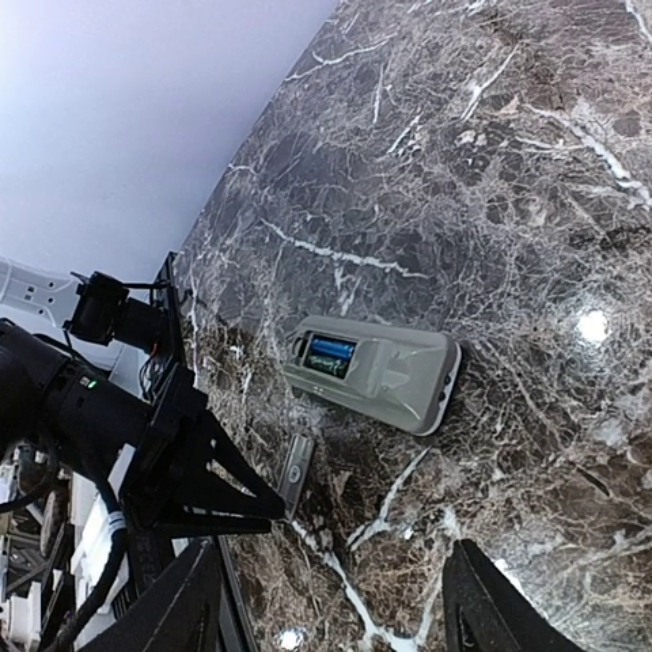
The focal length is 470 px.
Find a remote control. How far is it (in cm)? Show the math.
Location: (376, 371)
Edges: (356, 411), (384, 325)
Apparent size = sqrt((384 - 356)^2 + (411 - 325)^2) = 90 px
Physical size: about 4.8 cm
Distance = focal length * physical size / apparent size = 470 * 4.8 / 90 = 25.1 cm
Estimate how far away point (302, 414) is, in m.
0.306
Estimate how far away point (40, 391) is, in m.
0.204
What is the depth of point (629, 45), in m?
0.187
